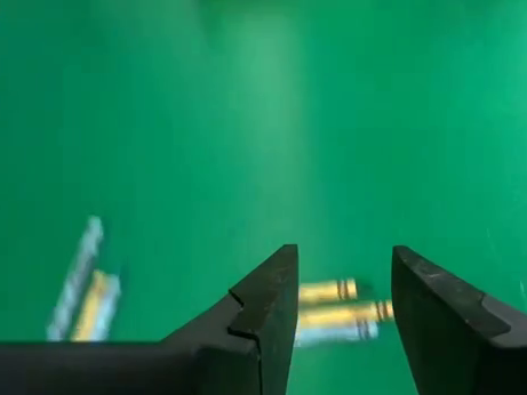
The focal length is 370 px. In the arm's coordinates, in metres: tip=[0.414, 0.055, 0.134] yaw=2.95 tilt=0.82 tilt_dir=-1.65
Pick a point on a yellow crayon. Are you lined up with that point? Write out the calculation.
Yellow crayon: pixel (337, 290)
Going straight down, the gripper lands at: (358, 324)
Offset right in the image ≈ -0.012 m
Offset up in the image ≈ 0.020 m
Image right, in the arm's axes = (cos(yaw), sin(yaw)) = (cos(2.95), sin(2.95)) = (-0.982, 0.190)
Image up, in the arm's axes = (-sin(yaw), cos(yaw)) = (-0.190, -0.982)
Move = offset right · image right + offset up · image up = -0.012 · (-0.982, 0.190) + 0.020 · (-0.190, -0.982) = (0.008, -0.022) m
Target = tip + move = (0.414, 0.055) + (0.008, -0.022) = (0.422, 0.033) m
Distance to move = √(0.008² + (-0.022)²) = 0.023 m
Lined up (within 0.02 m)? 0.023 ≥ 0.02, so no
